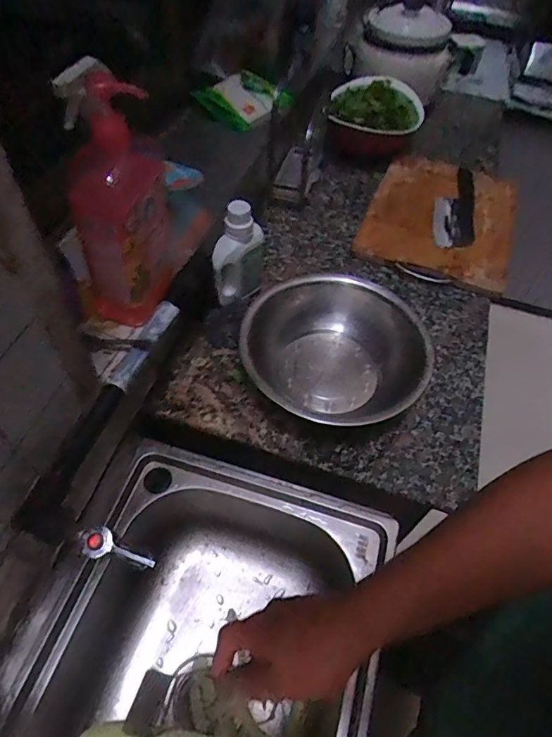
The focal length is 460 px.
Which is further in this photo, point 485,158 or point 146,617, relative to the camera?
point 485,158

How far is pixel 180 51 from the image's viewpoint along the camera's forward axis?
2.901 feet

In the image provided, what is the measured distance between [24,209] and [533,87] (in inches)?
60.67

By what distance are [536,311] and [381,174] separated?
44.14 inches

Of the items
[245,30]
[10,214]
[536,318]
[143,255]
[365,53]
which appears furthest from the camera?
[536,318]

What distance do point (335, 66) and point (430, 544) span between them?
4.680 feet

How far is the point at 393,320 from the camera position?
702 millimetres

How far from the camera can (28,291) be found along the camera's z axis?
0.393 meters

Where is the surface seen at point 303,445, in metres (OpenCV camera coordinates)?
(0.040, 0.110, 0.660)

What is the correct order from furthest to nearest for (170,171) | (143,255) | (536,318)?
(536,318) → (170,171) → (143,255)

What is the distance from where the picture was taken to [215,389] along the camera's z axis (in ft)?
2.309

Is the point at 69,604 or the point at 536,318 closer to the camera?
the point at 69,604

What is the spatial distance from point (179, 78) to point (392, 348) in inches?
26.34

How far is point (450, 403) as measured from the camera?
0.712m

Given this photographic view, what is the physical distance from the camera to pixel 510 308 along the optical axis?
1823 millimetres

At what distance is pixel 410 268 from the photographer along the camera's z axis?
2.837ft

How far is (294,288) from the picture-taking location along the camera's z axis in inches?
29.14

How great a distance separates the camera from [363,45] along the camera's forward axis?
46.26 inches

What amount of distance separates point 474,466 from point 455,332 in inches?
10.08

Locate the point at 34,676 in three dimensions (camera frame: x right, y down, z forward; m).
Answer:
(-0.266, 0.339, 0.509)

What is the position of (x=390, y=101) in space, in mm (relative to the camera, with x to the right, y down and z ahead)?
(271, -632, 1097)

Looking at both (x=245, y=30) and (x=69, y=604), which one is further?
(x=245, y=30)

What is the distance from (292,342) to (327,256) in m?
0.236
